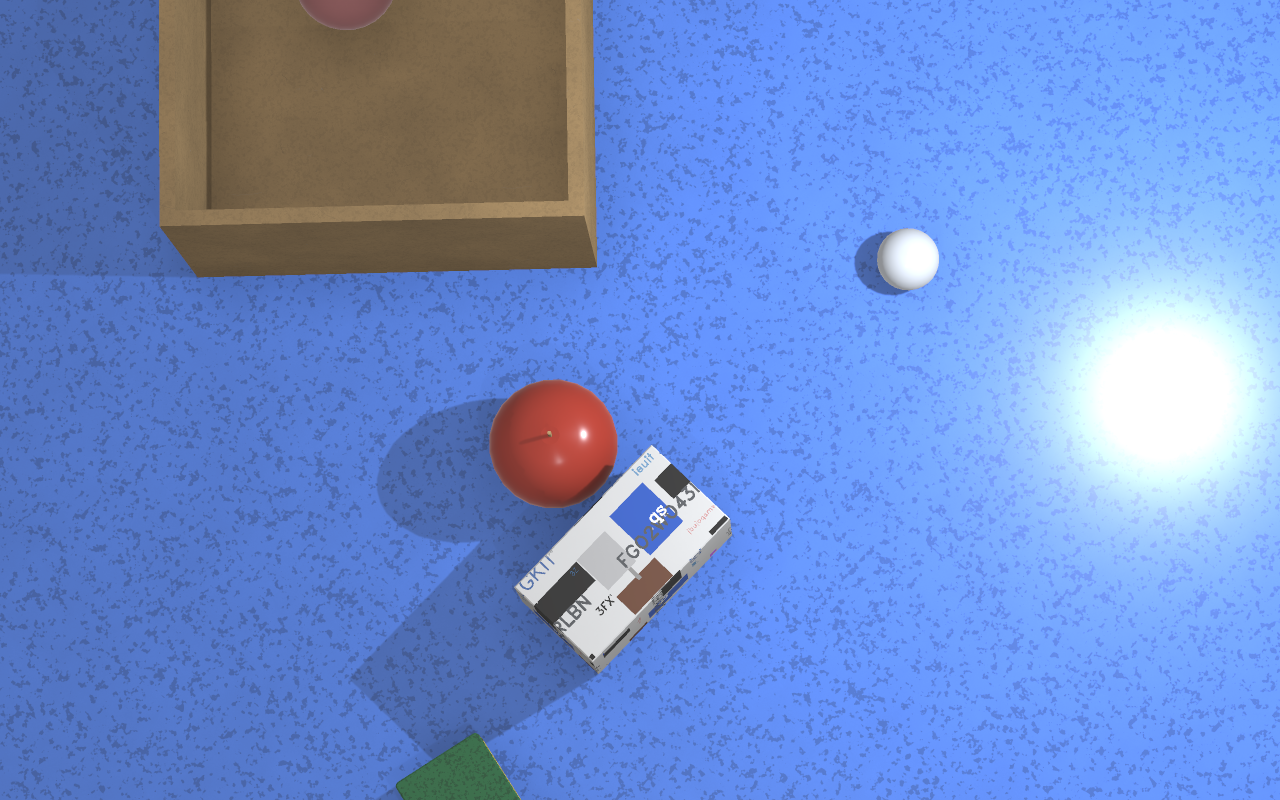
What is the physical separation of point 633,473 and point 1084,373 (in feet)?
1.010

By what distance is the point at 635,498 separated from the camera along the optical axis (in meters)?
2.676

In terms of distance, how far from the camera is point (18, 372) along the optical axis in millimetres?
2786

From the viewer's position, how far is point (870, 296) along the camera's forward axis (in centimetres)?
277.4

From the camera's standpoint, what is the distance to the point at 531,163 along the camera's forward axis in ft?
9.162

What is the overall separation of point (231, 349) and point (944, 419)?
0.463 metres

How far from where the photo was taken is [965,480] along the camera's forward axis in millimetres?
2753

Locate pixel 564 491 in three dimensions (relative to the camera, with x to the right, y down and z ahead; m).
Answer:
(-0.047, 0.058, 2.702)

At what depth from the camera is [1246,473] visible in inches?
108.15

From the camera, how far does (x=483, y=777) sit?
2.705 metres

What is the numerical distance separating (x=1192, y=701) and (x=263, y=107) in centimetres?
71.3

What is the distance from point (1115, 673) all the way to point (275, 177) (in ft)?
2.068

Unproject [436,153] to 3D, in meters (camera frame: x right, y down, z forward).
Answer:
(-0.132, -0.160, 2.796)

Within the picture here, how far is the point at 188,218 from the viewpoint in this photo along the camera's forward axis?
2.624m
